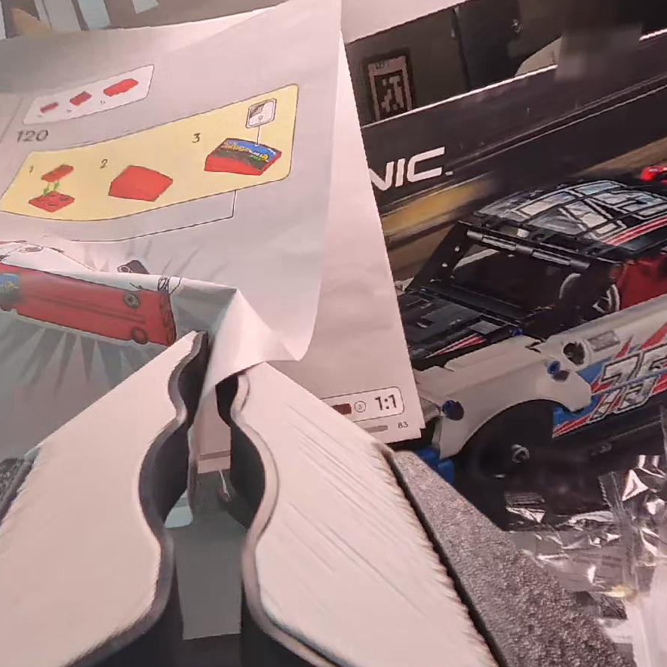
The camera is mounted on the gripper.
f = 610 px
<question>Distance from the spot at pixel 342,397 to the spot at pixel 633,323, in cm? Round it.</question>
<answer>About 18 centimetres.</answer>
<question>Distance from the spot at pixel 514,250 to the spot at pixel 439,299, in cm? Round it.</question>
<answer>About 4 centimetres.</answer>
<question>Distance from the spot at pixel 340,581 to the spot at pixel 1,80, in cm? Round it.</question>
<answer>About 26 centimetres.</answer>
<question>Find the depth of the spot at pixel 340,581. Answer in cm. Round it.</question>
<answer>About 7 centimetres.</answer>
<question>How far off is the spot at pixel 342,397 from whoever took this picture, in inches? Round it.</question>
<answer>About 10 inches.</answer>
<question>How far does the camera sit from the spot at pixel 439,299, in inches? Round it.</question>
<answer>About 14 inches.</answer>
